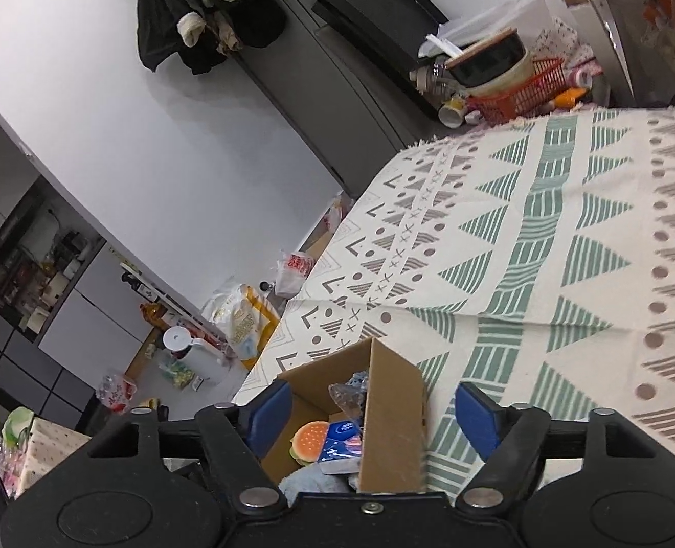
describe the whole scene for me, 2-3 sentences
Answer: A tilted view of a home interior, with a large table under a geometric-patterned cloth and an open cardboard box of small items near the dark gripper. A red basket and assorted clutter sit at the far end of the table. Off to the left there's a white wall, dark clothing hanging up, bags on the floor and a kitchen-like area.
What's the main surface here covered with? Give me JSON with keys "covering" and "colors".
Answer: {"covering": "patterned tablecloth", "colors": ["cream", "green", "brown"]}
Work out how far the surface at x=427, y=10 is from the camera's viewpoint. Round it.
Answer: Close to 0.84 metres.
dist the burger located at x=310, y=441 to the box located at x=395, y=418? Round it.
Answer: About 0.12 metres apart.
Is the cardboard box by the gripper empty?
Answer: No, there are several items inside it.
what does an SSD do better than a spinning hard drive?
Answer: It reads and writes data much faster, since it has no moving parts.
For this image, is the camera closer to the surface at x=204, y=320 or not, when compared with the box located at x=395, y=418?
Answer: no
